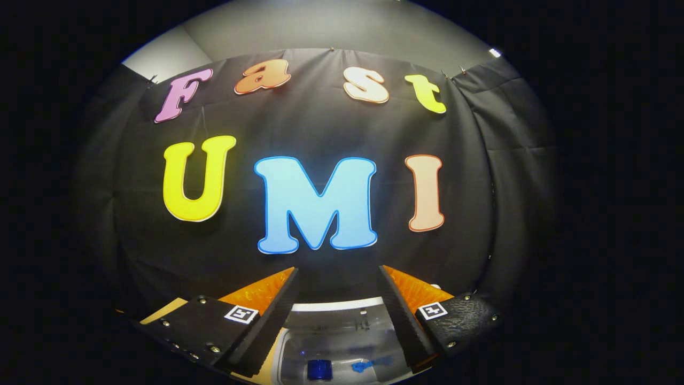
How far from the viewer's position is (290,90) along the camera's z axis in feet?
1.47

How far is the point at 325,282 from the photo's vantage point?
441mm

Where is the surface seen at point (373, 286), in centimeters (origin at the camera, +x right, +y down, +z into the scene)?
(11.2, 32.6, 47.0)

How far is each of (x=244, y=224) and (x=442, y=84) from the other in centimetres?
105.0

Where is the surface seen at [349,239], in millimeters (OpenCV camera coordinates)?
(30, 135, 456)

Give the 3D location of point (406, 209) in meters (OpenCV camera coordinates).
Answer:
(0.209, 0.046, 0.498)

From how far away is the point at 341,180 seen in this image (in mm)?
457

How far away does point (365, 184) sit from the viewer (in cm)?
47.0

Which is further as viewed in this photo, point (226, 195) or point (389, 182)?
point (389, 182)

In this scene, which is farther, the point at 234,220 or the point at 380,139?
the point at 380,139

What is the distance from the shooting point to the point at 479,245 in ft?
1.70

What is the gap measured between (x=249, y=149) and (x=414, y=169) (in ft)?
1.67

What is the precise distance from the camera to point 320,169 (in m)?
0.45

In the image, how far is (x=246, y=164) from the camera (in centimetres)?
41.6

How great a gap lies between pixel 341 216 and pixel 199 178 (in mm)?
454

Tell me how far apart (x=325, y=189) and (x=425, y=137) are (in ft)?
1.36

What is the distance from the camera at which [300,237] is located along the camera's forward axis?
0.43 m

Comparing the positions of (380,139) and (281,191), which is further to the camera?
(380,139)

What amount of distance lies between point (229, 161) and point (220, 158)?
0.04 m

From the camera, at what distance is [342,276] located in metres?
0.45

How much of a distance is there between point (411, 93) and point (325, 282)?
0.82 meters
